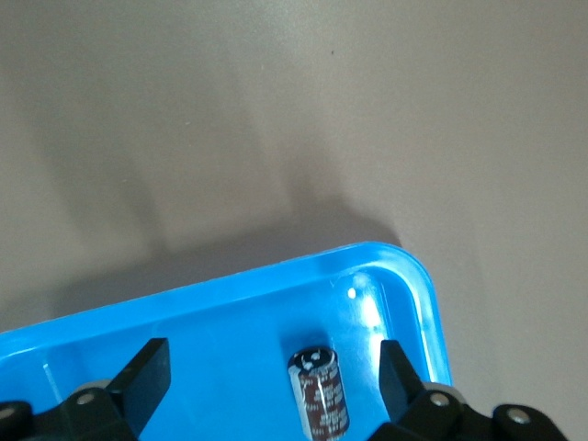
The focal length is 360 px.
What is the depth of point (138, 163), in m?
0.20
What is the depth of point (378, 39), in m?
0.20
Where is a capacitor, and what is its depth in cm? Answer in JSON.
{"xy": [321, 396], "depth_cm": 19.9}
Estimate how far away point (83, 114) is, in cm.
19.9
